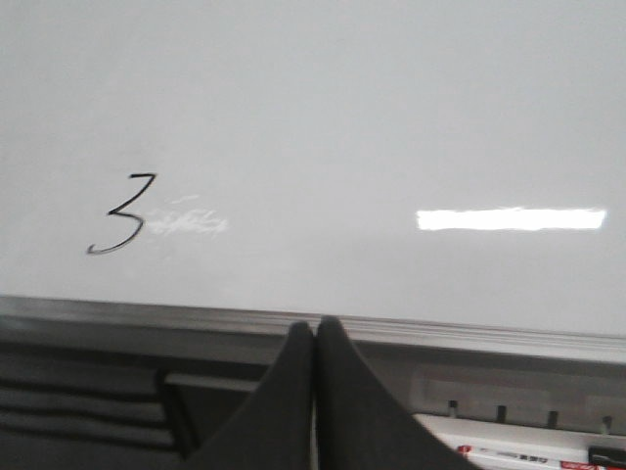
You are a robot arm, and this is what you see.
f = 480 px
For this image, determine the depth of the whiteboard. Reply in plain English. Depth: 37.0 cm.
